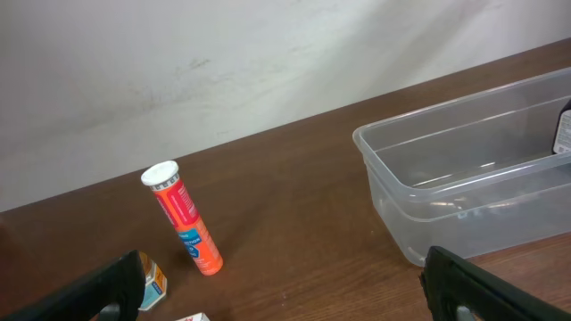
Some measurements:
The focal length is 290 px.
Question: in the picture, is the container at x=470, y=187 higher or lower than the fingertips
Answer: Higher

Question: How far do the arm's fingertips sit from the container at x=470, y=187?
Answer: Roughly 17.6 centimetres

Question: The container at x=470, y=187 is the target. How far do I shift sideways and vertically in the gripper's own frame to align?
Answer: Right by 13.4 centimetres, down by 3.6 centimetres

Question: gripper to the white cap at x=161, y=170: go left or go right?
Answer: Left

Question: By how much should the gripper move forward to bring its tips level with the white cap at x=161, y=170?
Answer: Roughly 16.2 centimetres

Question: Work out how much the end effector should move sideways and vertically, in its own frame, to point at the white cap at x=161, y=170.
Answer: Left by 11.3 centimetres, down by 5.1 centimetres

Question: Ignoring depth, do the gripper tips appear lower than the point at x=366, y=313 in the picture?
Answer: No

